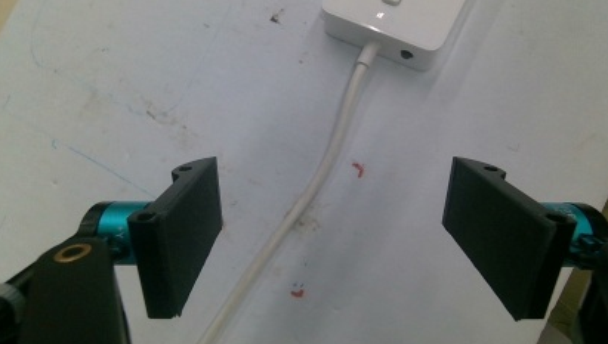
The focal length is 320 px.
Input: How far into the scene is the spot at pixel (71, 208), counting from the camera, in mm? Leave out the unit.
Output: 265
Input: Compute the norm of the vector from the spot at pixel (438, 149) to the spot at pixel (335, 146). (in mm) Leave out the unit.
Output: 71
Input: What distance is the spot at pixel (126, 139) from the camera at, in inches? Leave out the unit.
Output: 10.4
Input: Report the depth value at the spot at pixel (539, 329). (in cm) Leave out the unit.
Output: 19.5
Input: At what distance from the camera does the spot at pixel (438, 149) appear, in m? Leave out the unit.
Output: 0.219
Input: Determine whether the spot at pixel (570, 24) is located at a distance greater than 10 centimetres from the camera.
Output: yes
